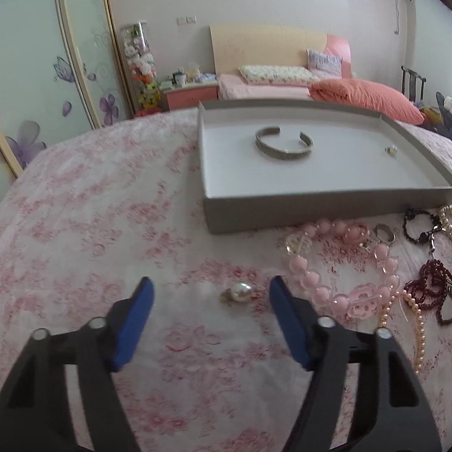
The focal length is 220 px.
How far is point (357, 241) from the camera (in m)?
0.132
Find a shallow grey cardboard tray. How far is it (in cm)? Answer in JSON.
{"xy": [233, 215], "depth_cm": 13.9}
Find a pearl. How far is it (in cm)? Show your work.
Location: (241, 292)
Opposite edges: (235, 301), (246, 282)
Apparent size = sqrt((246 - 235)^2 + (301 - 282)^2) = 22 px
True size ≈ 1.2 cm
Distance = focal length * true size / apparent size = 220 * 1.2 / 22 = 12.0 cm
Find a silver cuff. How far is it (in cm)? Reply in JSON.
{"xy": [283, 155], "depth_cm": 20.3}
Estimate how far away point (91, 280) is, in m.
0.138
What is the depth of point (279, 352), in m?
0.099
